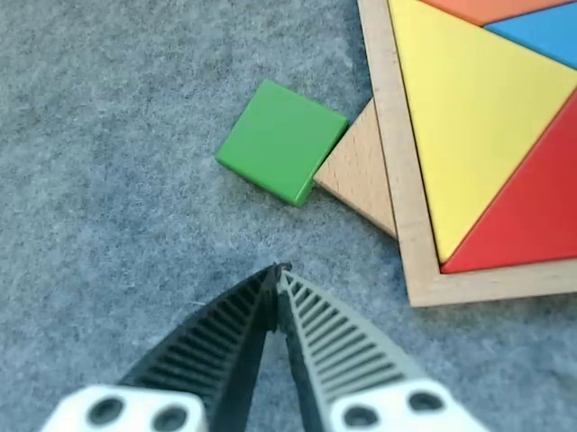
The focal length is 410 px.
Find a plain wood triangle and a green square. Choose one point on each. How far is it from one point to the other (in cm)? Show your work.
Plain wood triangle: pixel (353, 171), depth ≈ 13.8 cm
Green square: pixel (283, 135), depth ≈ 14.5 cm
Gap in the image plane ≈ 2.8 cm
Depth gap = 14.5 − 13.8 = 0.7 cm
Total distance = √(gap in the image plane² + depth gap²) = √(2.8² + 0.7²) = 2.9 cm
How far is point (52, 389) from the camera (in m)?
0.16
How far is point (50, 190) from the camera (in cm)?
18.2
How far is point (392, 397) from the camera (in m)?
0.07
